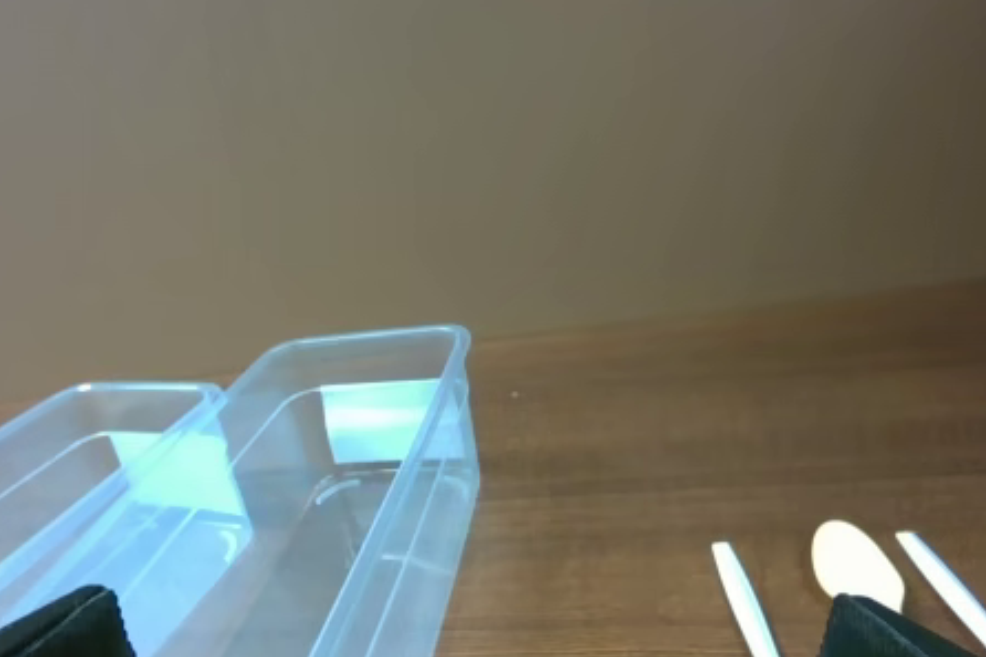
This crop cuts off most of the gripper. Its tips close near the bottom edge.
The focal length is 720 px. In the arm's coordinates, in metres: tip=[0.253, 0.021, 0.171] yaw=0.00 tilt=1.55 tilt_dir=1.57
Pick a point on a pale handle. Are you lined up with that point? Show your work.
Pale handle: at (741, 600)
Spot straight below the gripper: below the picture
Offset right in the picture ≈ 0.091 m
Offset up in the picture ≈ 0.176 m
Picture right, in the arm's axes = (cos(yaw), sin(yaw)) = (cos(0.00), sin(0.00)) = (1.000, 0.000)
Picture up, in the arm's axes = (-sin(yaw), cos(yaw)) = (0.000, 1.000)
Move = offset right × picture right + offset up × picture up = 0.091 × (1.000, 0.000) + 0.176 × (0.000, 1.000) = (0.091, 0.176) m
Goal = tip + move = (0.253, 0.021) + (0.091, 0.176) = (0.344, 0.197) m
Length of the move = √(0.091² + 0.176²) = 0.198 m
Lined up (within 0.02 m)? 0.198 ≥ 0.02, so no
